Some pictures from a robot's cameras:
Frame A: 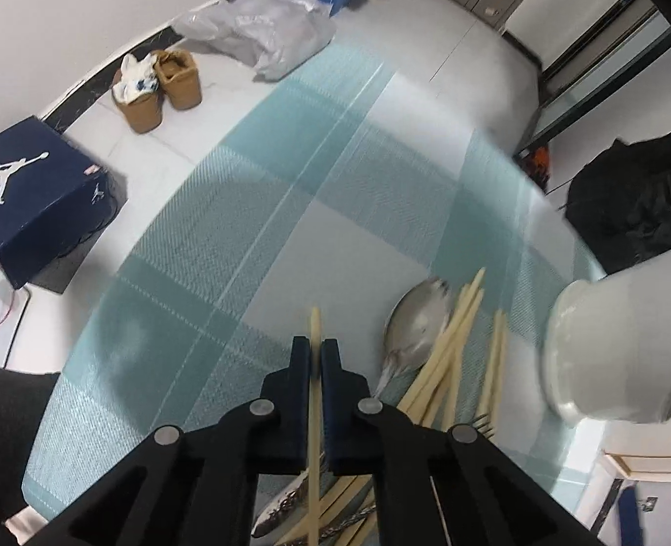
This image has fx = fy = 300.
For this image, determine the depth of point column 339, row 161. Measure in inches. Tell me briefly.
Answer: 7.4 inches or so.
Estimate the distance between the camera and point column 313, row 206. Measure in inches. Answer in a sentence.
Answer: Point column 313, row 206 sits about 6.9 inches away.
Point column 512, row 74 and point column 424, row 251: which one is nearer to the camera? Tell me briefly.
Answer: Point column 424, row 251.
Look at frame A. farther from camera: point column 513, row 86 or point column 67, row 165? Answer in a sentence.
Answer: Point column 513, row 86 is deeper.
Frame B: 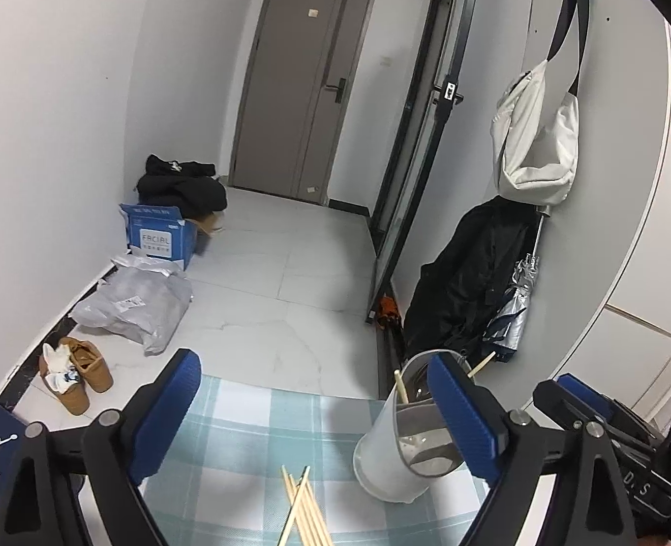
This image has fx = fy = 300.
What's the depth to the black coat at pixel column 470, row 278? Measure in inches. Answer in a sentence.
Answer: It's about 22.1 inches away.
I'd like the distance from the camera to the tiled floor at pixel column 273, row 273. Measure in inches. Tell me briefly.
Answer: Depth: 57.7 inches.
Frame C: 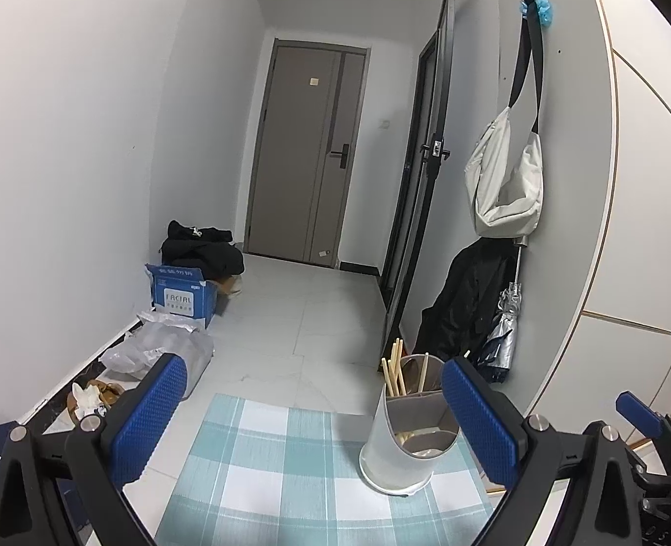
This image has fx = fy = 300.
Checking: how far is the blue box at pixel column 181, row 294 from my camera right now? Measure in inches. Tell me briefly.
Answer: 50.7 inches, roughly.
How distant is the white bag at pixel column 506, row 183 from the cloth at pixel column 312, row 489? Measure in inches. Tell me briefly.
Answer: roughly 27.9 inches
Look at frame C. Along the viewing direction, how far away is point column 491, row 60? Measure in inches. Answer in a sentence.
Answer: Point column 491, row 60 sits about 30.1 inches away.
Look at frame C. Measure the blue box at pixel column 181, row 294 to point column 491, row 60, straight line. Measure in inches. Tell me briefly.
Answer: Somewhere around 63.7 inches.
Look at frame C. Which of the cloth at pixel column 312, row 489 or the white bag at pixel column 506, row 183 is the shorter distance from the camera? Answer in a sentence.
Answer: That's the cloth.
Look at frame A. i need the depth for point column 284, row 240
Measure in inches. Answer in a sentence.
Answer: I'd estimate 6.6 inches.
